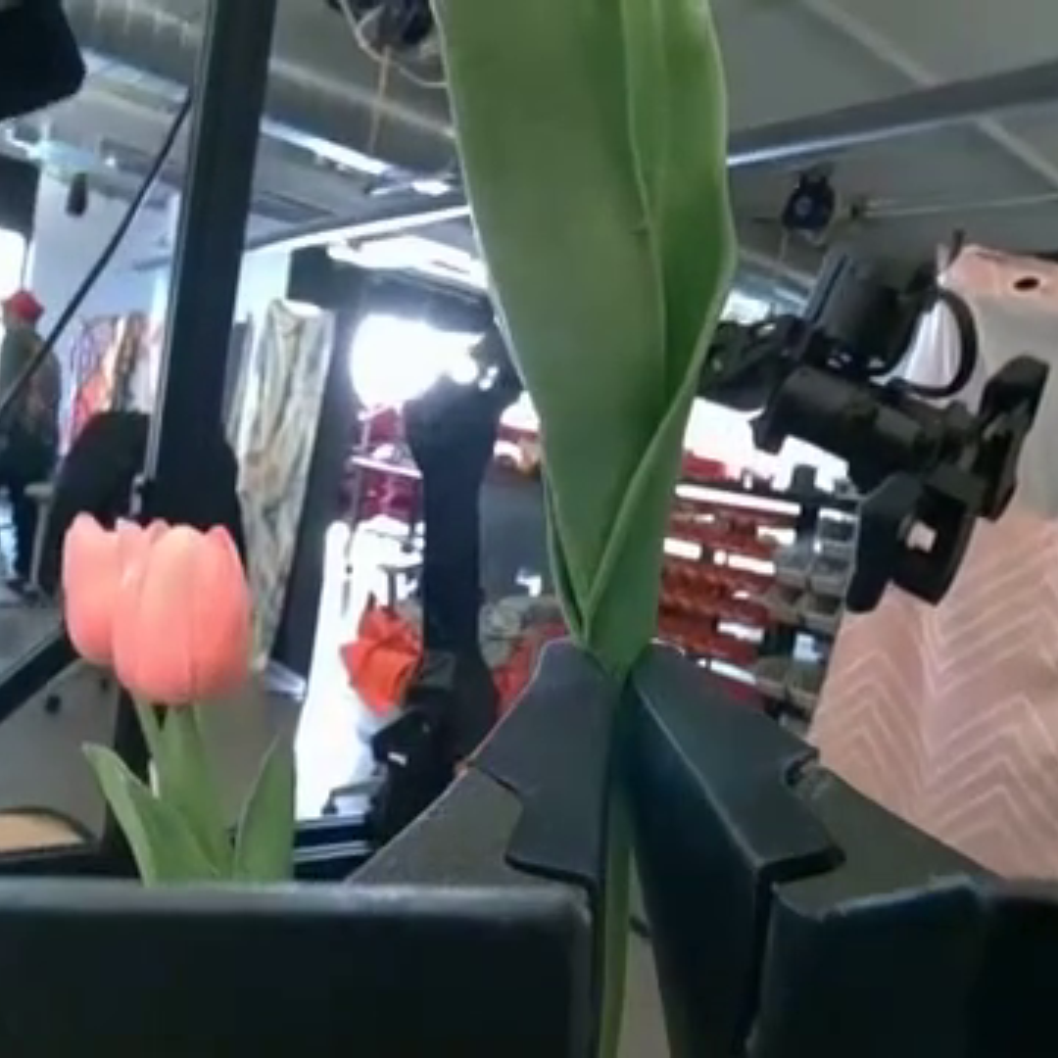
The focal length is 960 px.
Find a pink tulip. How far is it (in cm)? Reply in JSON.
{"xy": [180, 627], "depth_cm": 24.3}
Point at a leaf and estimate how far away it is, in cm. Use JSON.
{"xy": [265, 833], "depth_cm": 24.1}
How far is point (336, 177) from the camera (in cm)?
527.6
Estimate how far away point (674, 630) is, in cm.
414.2
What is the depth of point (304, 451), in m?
4.683
